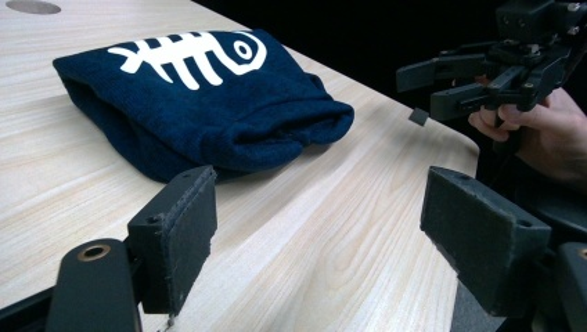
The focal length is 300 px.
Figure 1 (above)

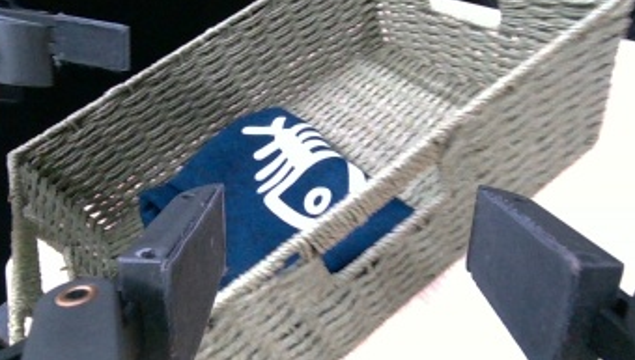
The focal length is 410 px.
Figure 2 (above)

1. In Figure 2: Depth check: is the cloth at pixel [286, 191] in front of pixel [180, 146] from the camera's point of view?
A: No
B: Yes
B
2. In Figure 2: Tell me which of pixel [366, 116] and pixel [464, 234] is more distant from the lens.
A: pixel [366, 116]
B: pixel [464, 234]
A
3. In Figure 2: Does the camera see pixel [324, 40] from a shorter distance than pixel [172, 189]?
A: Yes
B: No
B
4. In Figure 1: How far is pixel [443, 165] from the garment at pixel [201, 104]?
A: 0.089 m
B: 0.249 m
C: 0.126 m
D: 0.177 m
B
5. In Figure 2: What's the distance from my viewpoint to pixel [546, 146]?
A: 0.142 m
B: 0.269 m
B
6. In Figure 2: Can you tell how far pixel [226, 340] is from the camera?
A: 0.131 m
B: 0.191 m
B
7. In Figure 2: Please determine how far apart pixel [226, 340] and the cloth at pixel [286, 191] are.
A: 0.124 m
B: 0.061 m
A
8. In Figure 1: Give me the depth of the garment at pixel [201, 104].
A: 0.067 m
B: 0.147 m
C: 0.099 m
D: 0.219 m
D
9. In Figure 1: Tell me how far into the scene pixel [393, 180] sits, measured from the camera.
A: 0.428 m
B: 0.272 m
B
